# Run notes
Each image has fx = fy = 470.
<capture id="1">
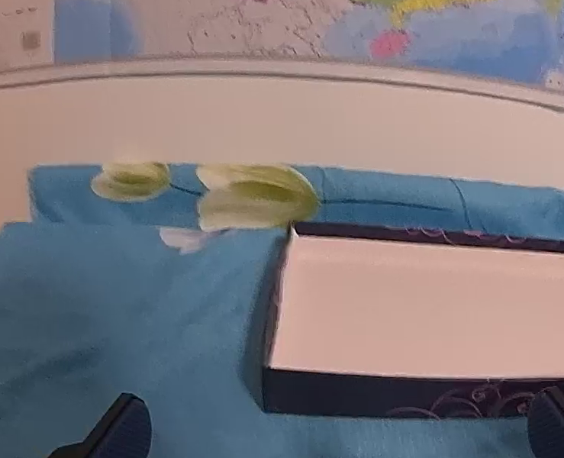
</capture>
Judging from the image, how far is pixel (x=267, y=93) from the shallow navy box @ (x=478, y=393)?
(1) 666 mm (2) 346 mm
(2)
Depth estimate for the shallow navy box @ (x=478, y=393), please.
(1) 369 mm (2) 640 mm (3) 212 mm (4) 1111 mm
(3)
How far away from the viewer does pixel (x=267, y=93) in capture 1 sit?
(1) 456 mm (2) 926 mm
(1)
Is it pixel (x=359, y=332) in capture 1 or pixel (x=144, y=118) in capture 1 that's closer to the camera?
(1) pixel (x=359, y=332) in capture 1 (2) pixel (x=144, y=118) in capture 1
(1)
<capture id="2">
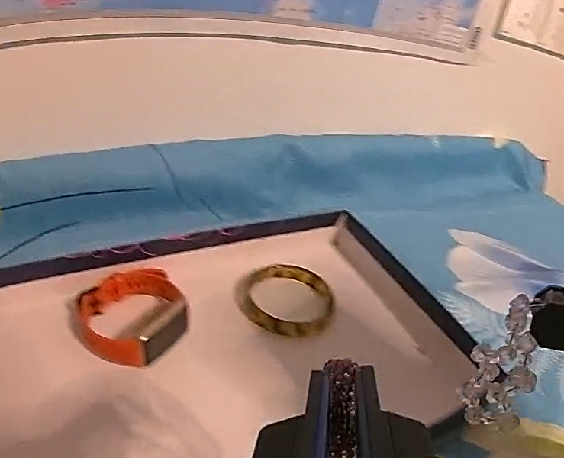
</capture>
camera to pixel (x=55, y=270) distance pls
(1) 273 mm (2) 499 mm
(1)
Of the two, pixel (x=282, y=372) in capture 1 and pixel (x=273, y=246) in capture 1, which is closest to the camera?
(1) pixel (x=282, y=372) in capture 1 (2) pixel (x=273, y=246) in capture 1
(1)
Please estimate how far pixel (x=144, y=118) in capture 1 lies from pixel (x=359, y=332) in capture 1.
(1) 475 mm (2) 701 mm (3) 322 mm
(3)
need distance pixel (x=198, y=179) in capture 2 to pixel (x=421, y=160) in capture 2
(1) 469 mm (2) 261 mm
(2)
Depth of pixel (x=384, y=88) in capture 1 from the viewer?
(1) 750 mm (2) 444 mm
(2)
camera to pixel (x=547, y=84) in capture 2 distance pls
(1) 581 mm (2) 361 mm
(1)
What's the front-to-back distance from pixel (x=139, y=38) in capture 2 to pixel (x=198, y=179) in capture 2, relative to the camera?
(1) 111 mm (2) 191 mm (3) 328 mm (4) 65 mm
(4)
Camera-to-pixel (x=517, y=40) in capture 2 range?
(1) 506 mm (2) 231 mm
(1)
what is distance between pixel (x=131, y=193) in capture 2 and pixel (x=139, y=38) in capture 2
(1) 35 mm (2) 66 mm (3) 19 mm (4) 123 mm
(4)
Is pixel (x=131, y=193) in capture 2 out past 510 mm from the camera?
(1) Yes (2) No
(2)
